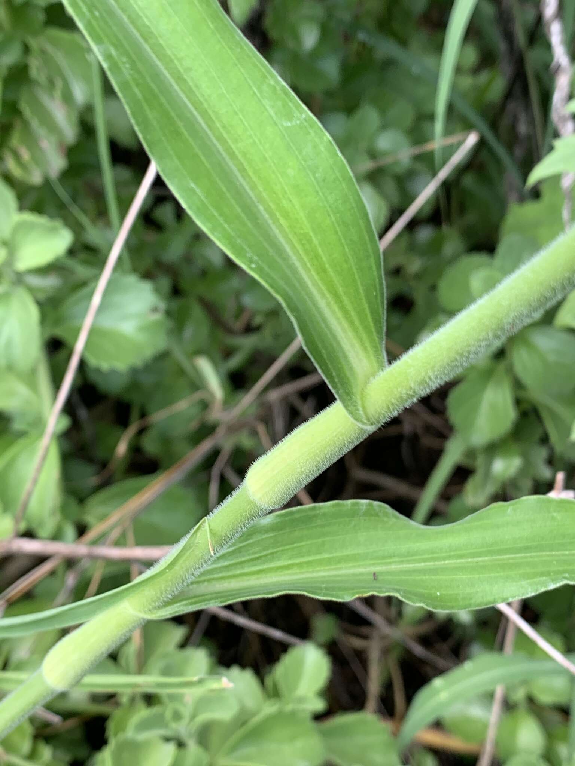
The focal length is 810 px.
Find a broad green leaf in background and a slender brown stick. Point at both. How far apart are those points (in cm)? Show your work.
Broad green leaf in background: pixel (116, 323), depth: about 30.3 cm
Slender brown stick: pixel (81, 340), depth: about 29.6 cm
Gap across the image: about 1.3 cm
Depth gap = 30.3 - 29.6 = 0.7 cm
Total distance = sqrt(gap across the image^2 + depth gap^2) = sqrt(1.3^2 + 0.7^2) = 1.5 cm
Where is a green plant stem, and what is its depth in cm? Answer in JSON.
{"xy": [104, 149], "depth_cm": 26.8}
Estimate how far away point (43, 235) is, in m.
0.28
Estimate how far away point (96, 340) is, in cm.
30.2
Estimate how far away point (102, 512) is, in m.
0.33
